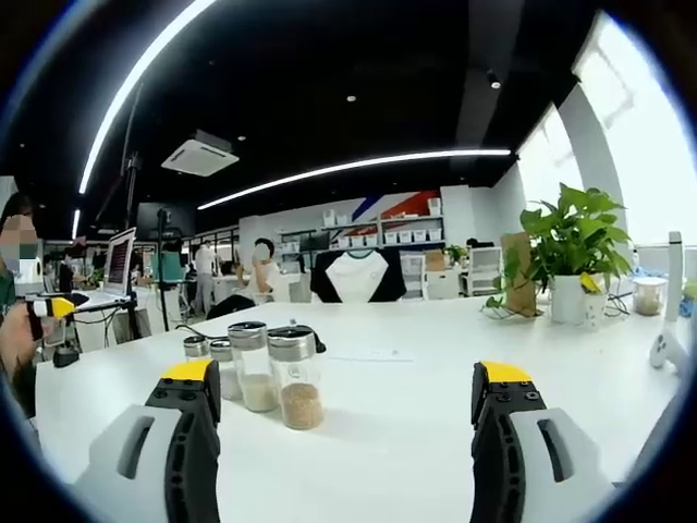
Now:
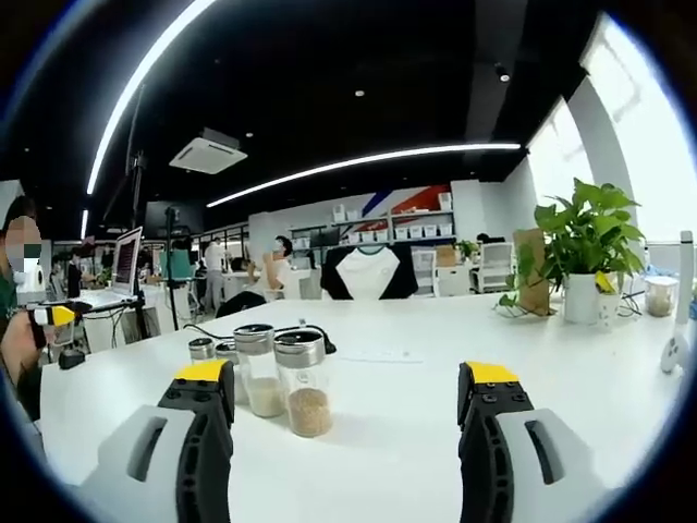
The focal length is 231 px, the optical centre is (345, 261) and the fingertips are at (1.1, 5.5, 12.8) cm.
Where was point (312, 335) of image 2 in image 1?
[303, 332]
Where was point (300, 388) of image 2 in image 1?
[291, 383]
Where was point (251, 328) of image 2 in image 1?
[244, 325]
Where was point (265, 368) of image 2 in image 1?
[258, 364]
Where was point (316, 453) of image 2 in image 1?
[308, 446]
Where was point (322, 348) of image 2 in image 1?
[313, 344]
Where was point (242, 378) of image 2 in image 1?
[236, 374]
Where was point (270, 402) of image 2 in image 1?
[263, 397]
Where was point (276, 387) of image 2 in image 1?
[268, 382]
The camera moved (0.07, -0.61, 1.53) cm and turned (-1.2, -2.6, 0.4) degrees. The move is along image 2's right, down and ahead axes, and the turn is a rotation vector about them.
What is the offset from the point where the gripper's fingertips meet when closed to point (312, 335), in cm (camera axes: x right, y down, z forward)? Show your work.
Same point in image 1: (303, 332)
Lens distortion: small
Without the rotation = (303, 332) rotated by (1.2, 2.6, -0.4) degrees = (314, 327)
Shift in y = 327 - 335 = -8 px, too small to triangulate
Depth by eye ~ 23.7 cm
Right of the camera ~ -3.6 cm
Down from the camera ~ 8.0 cm
Offset = (right, down, depth) - fingertips = (-3.6, 8.0, 23.7) - (1.1, 5.5, 12.8) = (-4.7, 2.5, 10.9) cm
Between the fingers? no
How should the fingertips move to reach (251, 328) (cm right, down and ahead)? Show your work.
Same point in image 1: (244, 325)
Lens distortion: small
Without the rotation = (244, 325) rotated by (1.2, 2.6, -0.4) degrees = (257, 319)
Shift in y = 319 - 328 = -9 px, too small to triangulate
Depth by eye ~ 26.8 cm
Right of the camera ~ -12.1 cm
Down from the camera ~ 8.6 cm
Offset = (right, down, depth) - fingertips = (-12.1, 8.6, 26.8) - (1.1, 5.5, 12.8) = (-13.2, 3.1, 14.0) cm
Between the fingers? no
